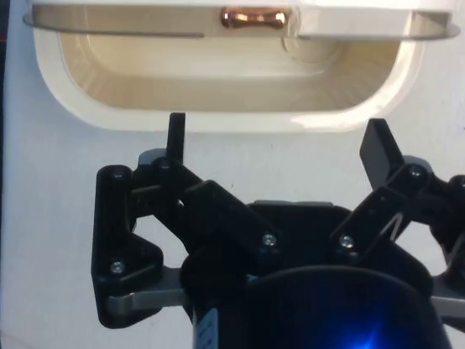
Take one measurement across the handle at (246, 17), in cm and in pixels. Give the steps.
Actual size ~ 4.3 cm
Opposite edges: (221, 17), (287, 18)
Apparent size = sqrt((287 - 221)**2 + (18 - 17)**2) = 66 px
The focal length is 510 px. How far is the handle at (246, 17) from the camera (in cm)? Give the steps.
Distance from the camera = focal length * actual size / apparent size = 510 * 4.3 / 66 = 33.2 cm
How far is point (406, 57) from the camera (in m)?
0.465
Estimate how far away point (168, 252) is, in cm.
70.9
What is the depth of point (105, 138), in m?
0.637
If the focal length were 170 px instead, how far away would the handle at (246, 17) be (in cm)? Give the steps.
Distance from the camera = focal length * actual size / apparent size = 170 * 4.3 / 66 = 11.1 cm
